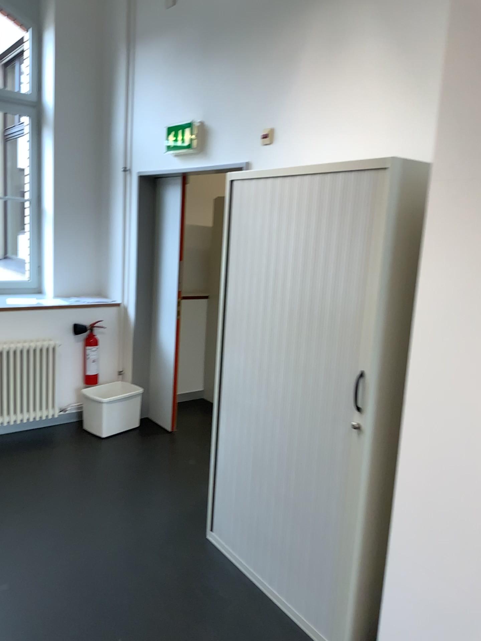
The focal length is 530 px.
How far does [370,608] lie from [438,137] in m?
1.74

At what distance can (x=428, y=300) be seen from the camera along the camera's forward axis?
1.68 m

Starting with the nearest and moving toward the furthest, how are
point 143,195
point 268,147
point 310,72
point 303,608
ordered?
point 303,608, point 310,72, point 268,147, point 143,195

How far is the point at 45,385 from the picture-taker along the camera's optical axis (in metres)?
4.04

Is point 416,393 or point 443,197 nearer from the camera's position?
point 443,197

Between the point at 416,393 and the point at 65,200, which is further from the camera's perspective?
the point at 65,200

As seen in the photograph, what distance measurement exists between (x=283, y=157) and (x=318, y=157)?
26cm

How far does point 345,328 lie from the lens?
6.40 feet

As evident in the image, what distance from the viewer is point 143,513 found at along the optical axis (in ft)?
9.88

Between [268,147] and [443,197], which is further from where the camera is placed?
[268,147]

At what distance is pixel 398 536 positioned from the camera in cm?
181

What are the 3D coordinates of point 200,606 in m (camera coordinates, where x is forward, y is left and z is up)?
(2.31, 0.17, -1.27)

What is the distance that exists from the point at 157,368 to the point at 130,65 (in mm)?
2399

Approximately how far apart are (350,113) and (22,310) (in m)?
2.78

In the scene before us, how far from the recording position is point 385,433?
196 cm

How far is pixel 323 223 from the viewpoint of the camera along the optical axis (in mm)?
2020

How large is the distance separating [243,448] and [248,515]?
0.32 metres

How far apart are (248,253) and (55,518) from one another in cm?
181

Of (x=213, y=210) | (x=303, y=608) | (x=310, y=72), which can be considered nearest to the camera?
(x=303, y=608)

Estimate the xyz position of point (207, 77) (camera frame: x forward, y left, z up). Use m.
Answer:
(3.38, 0.20, 1.50)

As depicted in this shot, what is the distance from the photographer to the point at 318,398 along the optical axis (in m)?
2.08

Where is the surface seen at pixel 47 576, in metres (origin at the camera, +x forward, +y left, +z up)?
(2.43, 0.87, -1.20)

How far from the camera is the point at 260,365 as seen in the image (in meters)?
2.39
